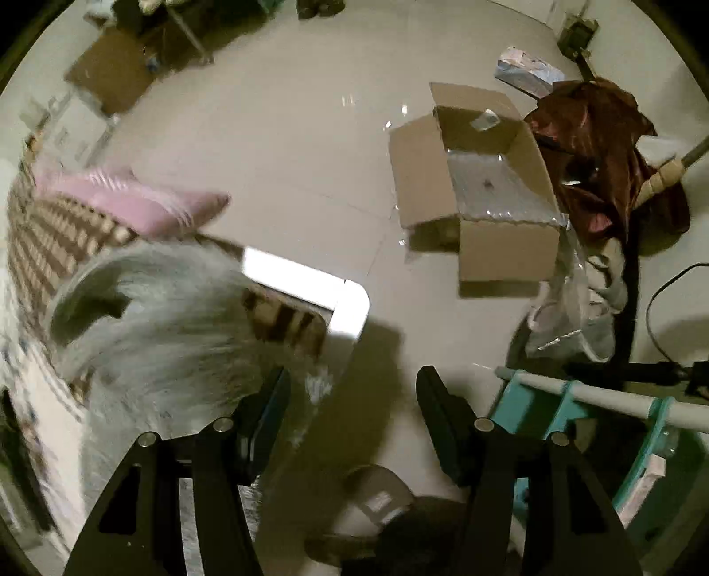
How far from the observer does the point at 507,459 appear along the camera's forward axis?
0.178ft

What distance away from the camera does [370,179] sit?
0.44 metres

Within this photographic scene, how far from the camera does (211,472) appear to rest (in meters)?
0.05

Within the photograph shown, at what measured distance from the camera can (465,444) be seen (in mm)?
67

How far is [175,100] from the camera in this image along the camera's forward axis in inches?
21.33

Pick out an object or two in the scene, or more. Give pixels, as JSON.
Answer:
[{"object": "dark red cloth", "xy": [594, 133]}, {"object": "pink cushion", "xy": [146, 204]}, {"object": "pants", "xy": [164, 328]}, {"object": "teal rack", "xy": [576, 412]}, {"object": "open cardboard box", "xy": [483, 191]}]

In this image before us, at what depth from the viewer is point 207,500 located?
1.68 inches
